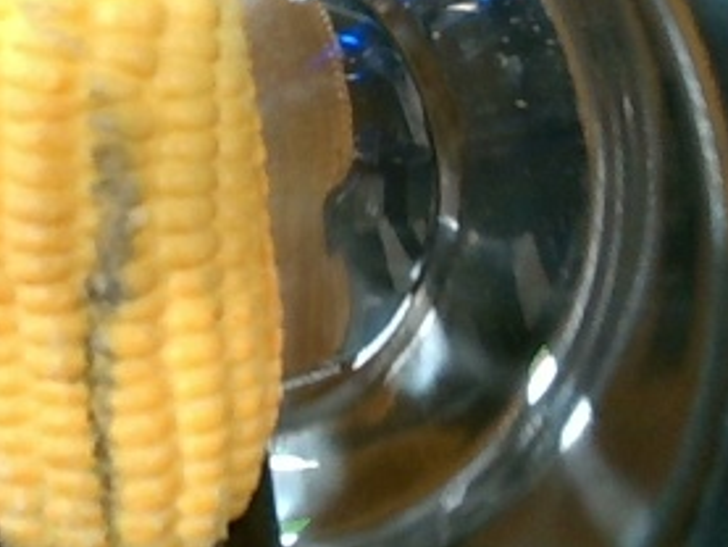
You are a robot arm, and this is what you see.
**Question:** Let me know the depth of the surface at <111, 406>. Give it in inches. Answer in a sentence.
**Answer:** The depth of the surface at <111, 406> is 4.6 in.

**Question:** Distance of the surface at <14, 330> from the lens in inches? Answer in a sentence.
**Answer:** The surface at <14, 330> sits 4.4 in from the camera.

**Question:** What's the distance between the surface at <440, 119> and the surface at <74, 443> in inches? Answer in a sentence.
**Answer:** The surface at <440, 119> and the surface at <74, 443> sit about 5.6 in from each other.

**Question:** I'd like to know the distance between the surface at <14, 330> and the surface at <324, 240>. Give it in inches. Answer in a sentence.
**Answer:** The actual distance between the surface at <14, 330> and the surface at <324, 240> is close to 5.7 in.

